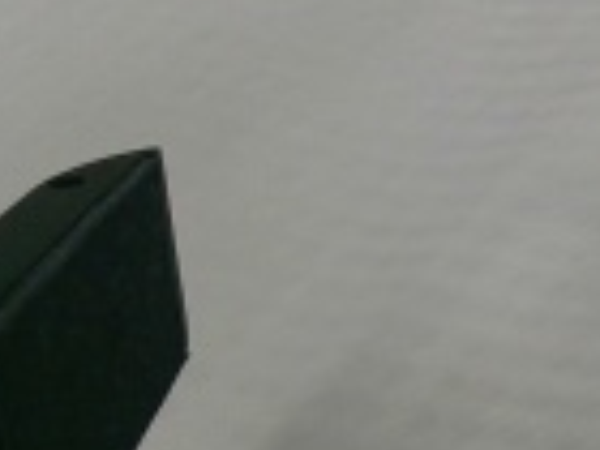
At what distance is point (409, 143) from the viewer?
0.18 meters

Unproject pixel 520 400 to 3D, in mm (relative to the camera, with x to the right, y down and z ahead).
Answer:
(36, 29, 147)

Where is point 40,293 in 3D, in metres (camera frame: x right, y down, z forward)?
(-0.021, 0.006, 0.083)

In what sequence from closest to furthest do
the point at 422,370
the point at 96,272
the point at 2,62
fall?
the point at 96,272 → the point at 422,370 → the point at 2,62

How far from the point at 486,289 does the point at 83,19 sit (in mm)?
104

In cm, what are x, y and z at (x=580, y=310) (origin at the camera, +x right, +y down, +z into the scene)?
(4.8, 1.5, 15.4)

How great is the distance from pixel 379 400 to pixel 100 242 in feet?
0.23

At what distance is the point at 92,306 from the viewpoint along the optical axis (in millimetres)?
91

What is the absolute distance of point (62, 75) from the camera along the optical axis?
0.20 m

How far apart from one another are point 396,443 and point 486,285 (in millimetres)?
32

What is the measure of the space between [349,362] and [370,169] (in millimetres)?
39

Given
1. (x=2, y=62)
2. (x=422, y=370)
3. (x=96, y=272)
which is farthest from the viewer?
(x=2, y=62)

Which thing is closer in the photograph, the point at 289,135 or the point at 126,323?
the point at 126,323

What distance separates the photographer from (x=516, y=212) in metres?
0.17

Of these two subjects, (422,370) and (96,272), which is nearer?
(96,272)

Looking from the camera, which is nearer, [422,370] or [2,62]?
[422,370]

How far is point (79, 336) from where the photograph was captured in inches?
3.51

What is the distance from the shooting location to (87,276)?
0.297ft

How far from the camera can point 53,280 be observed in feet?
0.28

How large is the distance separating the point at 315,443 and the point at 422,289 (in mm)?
32

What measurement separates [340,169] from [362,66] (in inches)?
0.99

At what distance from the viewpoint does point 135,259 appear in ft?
0.32

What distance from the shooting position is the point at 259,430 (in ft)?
0.49
